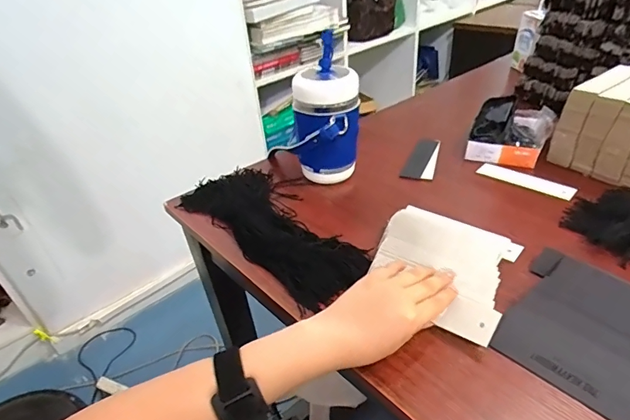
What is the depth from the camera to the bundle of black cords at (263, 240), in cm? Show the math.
Edges: (209, 180), (344, 291)
Real size across the line of sight ≈ 21.7 cm
Size in pixels = sqrt((344 - 209)^2 + (291 - 180)^2) = 175 px
Focal length ≈ 430 px
Depth = focal length * real size / size in pixels = 430 * 21.7 / 175 = 53.3 cm
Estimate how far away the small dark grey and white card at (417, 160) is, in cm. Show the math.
Edges: (425, 139), (415, 180)
Real size across the line of sight ≈ 6.5 cm
Size in pixels = sqrt((425 - 415)^2 + (180 - 139)^2) = 42 px
Depth = focal length * real size / size in pixels = 430 * 6.5 / 42 = 66.5 cm
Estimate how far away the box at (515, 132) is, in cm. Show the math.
Edges: (472, 123), (543, 147)
Real size across the line of sight ≈ 11.3 cm
Size in pixels = sqrt((543 - 472)^2 + (147 - 123)^2) = 75 px
Depth = focal length * real size / size in pixels = 430 * 11.3 / 75 = 64.8 cm
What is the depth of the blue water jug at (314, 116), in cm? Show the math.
Edges: (331, 30), (292, 153)
Real size across the line of sight ≈ 17.5 cm
Size in pixels = sqrt((331 - 292)^2 + (153 - 30)^2) = 129 px
Depth = focal length * real size / size in pixels = 430 * 17.5 / 129 = 58.3 cm
